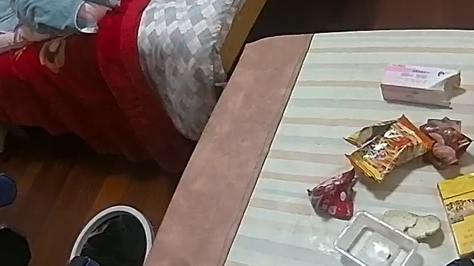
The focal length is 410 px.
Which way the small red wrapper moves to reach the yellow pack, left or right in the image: right.
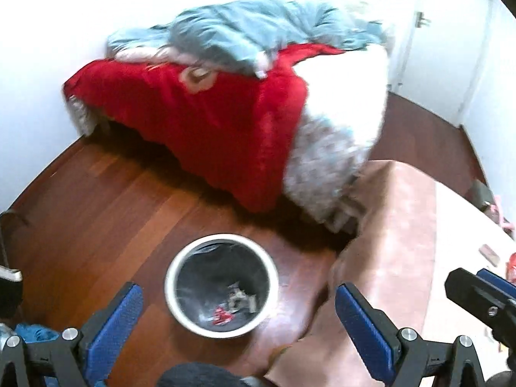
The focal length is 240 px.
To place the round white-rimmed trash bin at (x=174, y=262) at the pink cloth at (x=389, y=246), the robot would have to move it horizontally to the right in the image.
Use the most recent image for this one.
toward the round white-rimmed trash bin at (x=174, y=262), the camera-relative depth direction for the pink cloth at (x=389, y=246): farther
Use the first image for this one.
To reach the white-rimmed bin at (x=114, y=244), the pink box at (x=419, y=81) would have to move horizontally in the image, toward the left.
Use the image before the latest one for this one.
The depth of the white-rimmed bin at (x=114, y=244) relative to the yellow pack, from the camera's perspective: farther.
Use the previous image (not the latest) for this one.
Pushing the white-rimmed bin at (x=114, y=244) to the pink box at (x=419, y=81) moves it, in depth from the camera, closer
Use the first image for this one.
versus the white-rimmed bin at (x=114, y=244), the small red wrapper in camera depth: closer
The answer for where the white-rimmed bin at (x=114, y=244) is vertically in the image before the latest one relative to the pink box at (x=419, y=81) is down.
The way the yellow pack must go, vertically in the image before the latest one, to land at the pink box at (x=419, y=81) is up.
